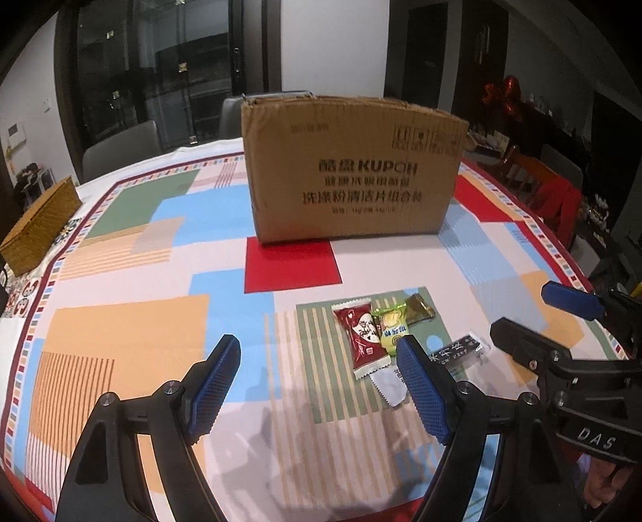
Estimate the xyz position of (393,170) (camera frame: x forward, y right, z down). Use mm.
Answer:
(223, 75, -102)

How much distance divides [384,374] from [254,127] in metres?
0.223

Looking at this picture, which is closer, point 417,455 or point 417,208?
point 417,455

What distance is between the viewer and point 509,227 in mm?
325

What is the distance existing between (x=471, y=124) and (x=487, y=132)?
231mm

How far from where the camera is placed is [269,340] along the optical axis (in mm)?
196

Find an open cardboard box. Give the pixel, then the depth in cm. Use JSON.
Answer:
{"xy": [353, 169], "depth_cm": 21.8}

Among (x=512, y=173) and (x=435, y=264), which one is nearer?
(x=435, y=264)

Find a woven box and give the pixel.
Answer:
[38,224]

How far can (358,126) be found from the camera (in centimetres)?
18.8

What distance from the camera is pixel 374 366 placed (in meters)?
0.175

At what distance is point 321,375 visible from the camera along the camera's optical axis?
0.581 feet

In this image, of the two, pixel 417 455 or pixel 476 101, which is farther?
pixel 476 101

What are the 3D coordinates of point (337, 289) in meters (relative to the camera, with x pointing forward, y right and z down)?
(0.234, 0.019, 0.015)

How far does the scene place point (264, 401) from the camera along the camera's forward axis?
0.161m

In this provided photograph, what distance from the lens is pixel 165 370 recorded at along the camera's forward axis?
0.554 ft

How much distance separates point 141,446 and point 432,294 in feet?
0.984

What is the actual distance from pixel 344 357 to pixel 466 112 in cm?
279.7

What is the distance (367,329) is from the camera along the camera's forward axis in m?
0.183

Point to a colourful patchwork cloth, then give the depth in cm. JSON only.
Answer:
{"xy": [132, 288], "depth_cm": 22.7}

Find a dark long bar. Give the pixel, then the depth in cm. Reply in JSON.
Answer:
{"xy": [457, 351], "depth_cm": 16.9}
